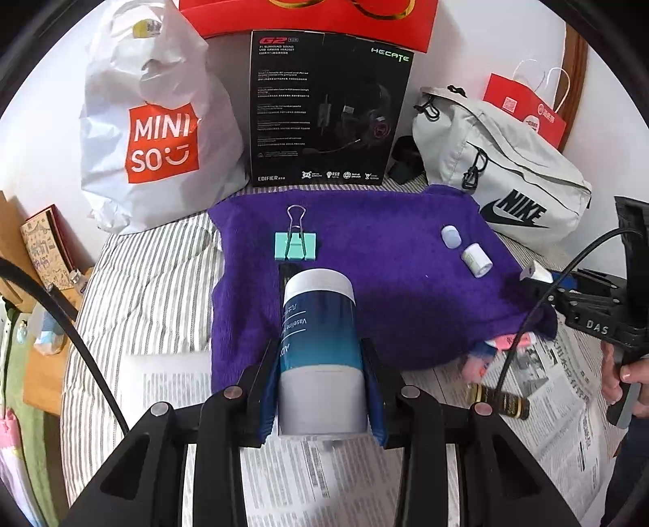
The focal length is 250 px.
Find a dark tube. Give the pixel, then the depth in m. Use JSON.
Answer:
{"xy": [501, 401], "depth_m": 0.163}

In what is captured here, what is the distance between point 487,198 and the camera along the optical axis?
30.3cm

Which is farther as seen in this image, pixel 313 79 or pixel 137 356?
pixel 313 79

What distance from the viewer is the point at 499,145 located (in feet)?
0.857

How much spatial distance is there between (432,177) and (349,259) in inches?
9.66

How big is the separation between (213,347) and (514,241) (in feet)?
1.563

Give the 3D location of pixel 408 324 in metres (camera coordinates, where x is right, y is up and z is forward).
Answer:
(0.080, -0.039, 0.216)

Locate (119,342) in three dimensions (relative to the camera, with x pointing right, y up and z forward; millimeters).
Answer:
(-194, -59, 176)

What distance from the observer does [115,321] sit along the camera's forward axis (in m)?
0.190

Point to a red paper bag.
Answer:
[527,110]

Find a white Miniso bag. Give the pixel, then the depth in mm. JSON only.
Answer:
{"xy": [158, 134], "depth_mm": 175}

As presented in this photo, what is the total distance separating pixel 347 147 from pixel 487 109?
231mm

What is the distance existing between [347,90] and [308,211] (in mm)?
175

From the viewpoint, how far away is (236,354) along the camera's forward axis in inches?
5.99

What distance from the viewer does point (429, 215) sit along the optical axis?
316 millimetres

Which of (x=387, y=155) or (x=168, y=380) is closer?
(x=168, y=380)

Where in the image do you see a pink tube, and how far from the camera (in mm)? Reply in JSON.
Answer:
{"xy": [524, 340], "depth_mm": 203}

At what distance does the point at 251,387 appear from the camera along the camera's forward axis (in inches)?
3.22

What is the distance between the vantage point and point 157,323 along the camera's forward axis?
0.198m

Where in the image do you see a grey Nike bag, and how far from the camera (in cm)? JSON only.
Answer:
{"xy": [503, 178], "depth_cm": 27.4}

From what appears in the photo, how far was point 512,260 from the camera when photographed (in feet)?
0.820

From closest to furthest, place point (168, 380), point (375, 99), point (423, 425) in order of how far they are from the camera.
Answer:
point (423, 425) → point (168, 380) → point (375, 99)

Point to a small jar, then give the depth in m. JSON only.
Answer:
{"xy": [481, 357], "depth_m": 0.169}
